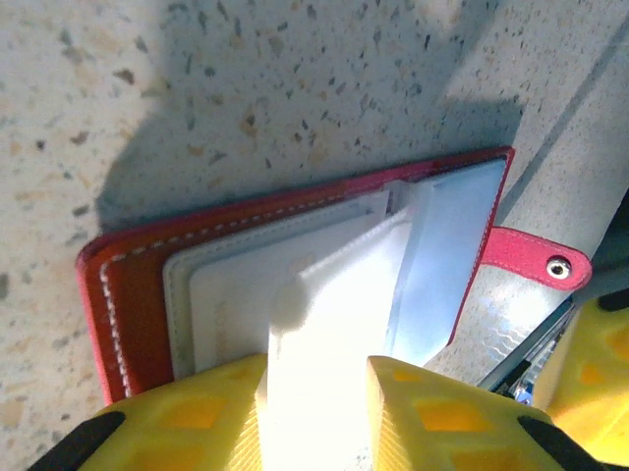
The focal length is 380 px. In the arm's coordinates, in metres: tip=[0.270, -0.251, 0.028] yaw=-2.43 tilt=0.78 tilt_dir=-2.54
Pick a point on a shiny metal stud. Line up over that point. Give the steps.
Shiny metal stud: pixel (558, 266)
Going straight down, the gripper lands at: (295, 354)
Error right in the picture ≈ 0.131 m
Error up in the picture ≈ -0.024 m (measured parallel to the ground, though from here the point appears above the landing spot)
Picture right, in the arm's axes = (cos(yaw), sin(yaw)) = (cos(-2.43), sin(-2.43)) = (-0.757, -0.653)
Picture up, in the arm's axes = (-sin(yaw), cos(yaw)) = (0.653, -0.757)
Move = error right × picture right + error up × picture up = 0.131 × (-0.757, -0.653) + (-0.024) × (0.653, -0.757) = (-0.115, -0.067) m
Goal = tip + move = (0.270, -0.251) + (-0.115, -0.067) = (0.155, -0.318) m
Distance to move = √((-0.115)² + (-0.067)²) = 0.133 m
Lined up before the move (within 0.02 m)? 0.133 ≥ 0.02, so no
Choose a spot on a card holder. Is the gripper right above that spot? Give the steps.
Card holder: pixel (133, 314)
Going straight down, the gripper lands at: (295, 354)
Error right in the picture ≈ -0.032 m
Error up in the picture ≈ 0.032 m
Picture right, in the arm's axes = (cos(yaw), sin(yaw)) = (cos(-2.43), sin(-2.43)) = (-0.757, -0.653)
Picture up, in the arm's axes = (-sin(yaw), cos(yaw)) = (0.653, -0.757)
Move = error right × picture right + error up × picture up = -0.032 × (-0.757, -0.653) + 0.032 × (0.653, -0.757) = (0.045, -0.003) m
Goal = tip + move = (0.270, -0.251) + (0.045, -0.003) = (0.315, -0.254) m
Distance to move = √(0.045² + (-0.003)²) = 0.045 m
Lined up (within 0.02 m)? 0.045 ≥ 0.02, so no
